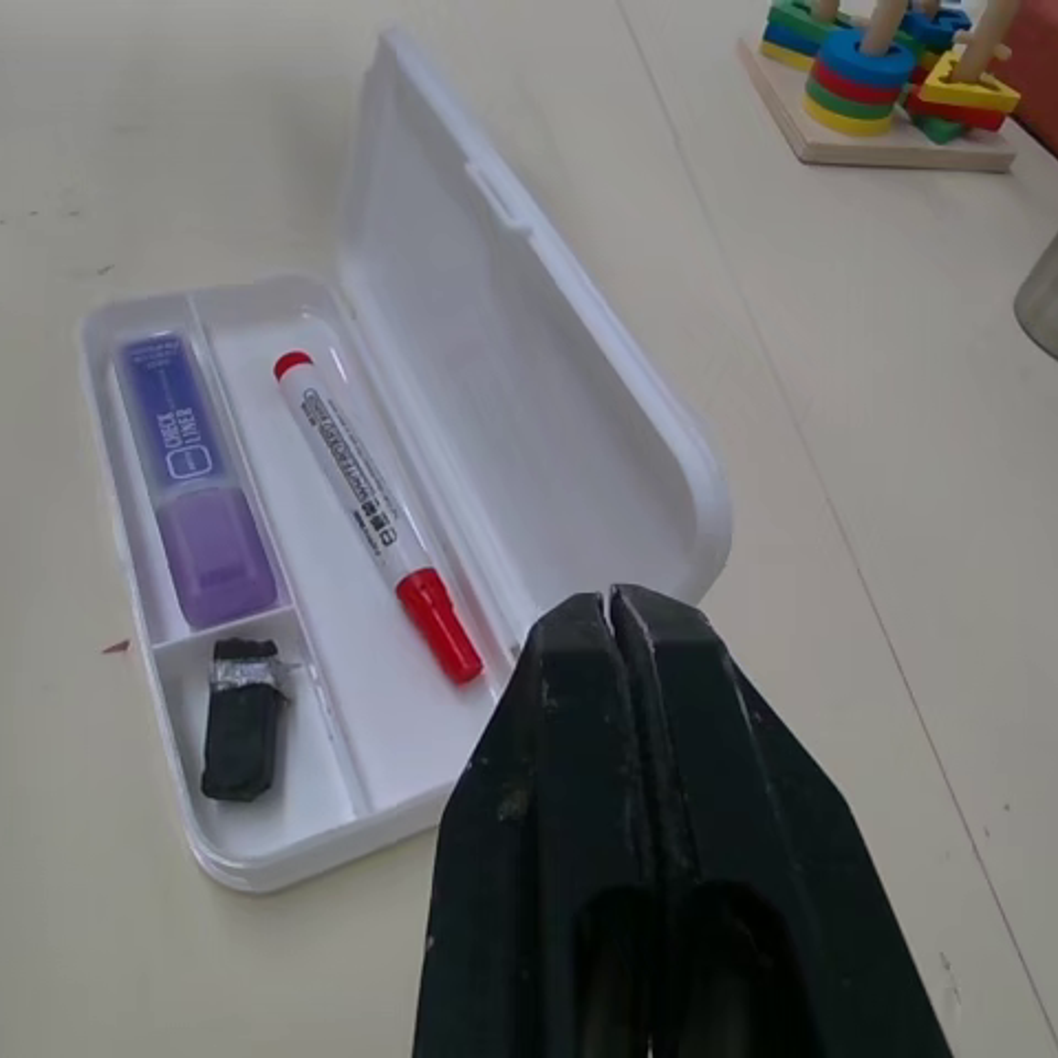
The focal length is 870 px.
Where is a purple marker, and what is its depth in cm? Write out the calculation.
Pixel: (217, 556)
Edges: (151, 491), (231, 465)
Size in the image = √((231 - 151)² + (491 - 465)²) = 84 px
Actual size ≈ 2.5 cm
Depth = focal length × actual size / size in the image = 870 × 2.5 / 84 = 25.9 cm
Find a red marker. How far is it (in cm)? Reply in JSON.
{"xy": [384, 523], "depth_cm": 26.6}
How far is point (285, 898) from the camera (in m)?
0.210
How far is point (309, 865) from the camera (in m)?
0.210
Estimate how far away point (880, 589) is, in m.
0.301
